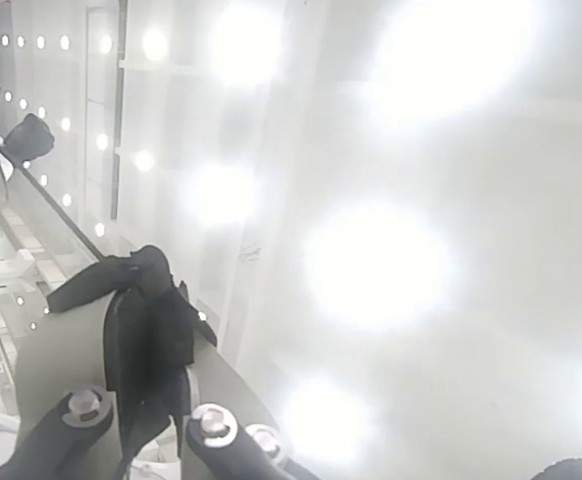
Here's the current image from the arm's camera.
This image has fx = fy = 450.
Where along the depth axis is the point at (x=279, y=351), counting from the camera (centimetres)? It's roughly 597.0cm from the lens.
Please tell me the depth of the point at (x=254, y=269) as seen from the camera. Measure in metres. It's roughly 6.066m from the lens.
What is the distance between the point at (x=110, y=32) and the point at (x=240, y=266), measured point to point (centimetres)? Around 405.8cm.
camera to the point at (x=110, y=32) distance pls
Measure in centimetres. About 681.9cm from the camera.
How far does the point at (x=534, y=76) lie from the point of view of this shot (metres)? Estimated at 4.587m.
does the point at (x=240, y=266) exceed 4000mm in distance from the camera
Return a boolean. True
